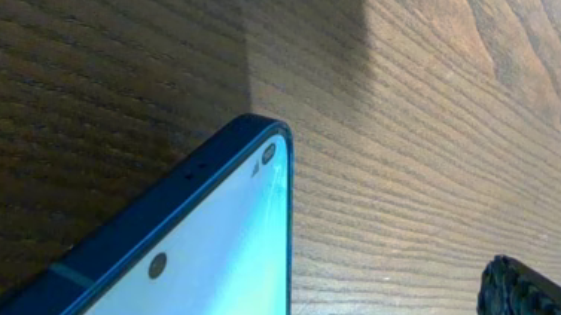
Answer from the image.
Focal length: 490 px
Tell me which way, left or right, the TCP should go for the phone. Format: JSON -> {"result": "left"}
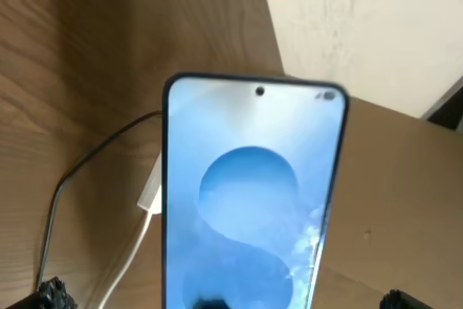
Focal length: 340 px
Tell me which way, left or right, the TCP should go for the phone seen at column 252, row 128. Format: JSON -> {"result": "right"}
